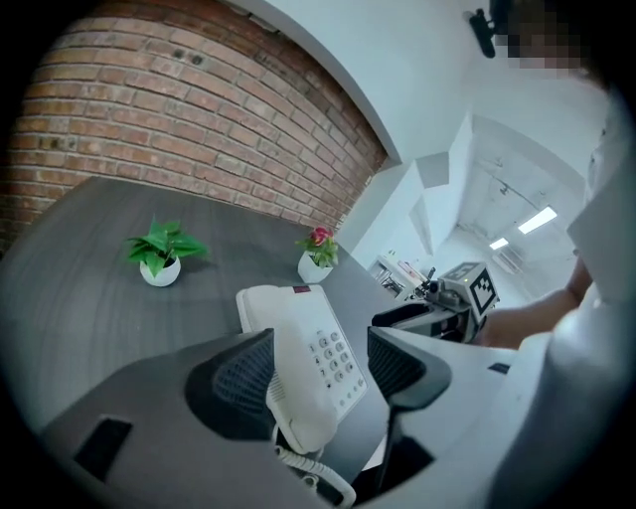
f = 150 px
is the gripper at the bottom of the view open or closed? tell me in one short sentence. the gripper is open.
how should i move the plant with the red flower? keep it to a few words hold the white pot, keep upright
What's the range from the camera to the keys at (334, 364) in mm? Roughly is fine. Approximately 190 mm.
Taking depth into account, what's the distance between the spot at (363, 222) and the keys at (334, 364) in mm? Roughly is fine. Somewhere around 898 mm.
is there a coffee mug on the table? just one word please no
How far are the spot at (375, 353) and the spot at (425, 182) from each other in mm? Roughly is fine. Estimated: 1324 mm.
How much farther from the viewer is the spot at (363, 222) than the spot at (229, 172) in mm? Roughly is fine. That's about 475 mm.
